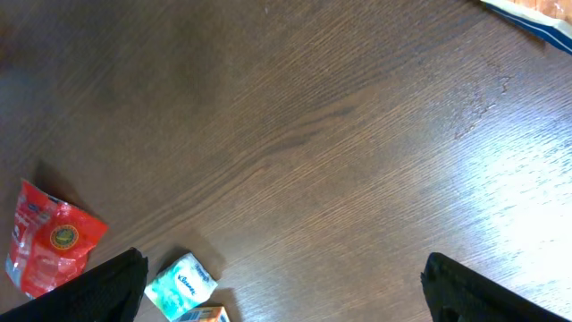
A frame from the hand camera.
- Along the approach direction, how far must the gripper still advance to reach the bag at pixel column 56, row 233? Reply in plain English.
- The approach-axis offset between the TCP and the bag at pixel column 56, row 233 is 0.200 m.
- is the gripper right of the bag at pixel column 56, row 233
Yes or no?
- yes
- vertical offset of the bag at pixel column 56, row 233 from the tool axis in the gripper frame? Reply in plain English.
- The up/down offset of the bag at pixel column 56, row 233 from the tool axis, in the gripper's frame, is 0.150 m down.
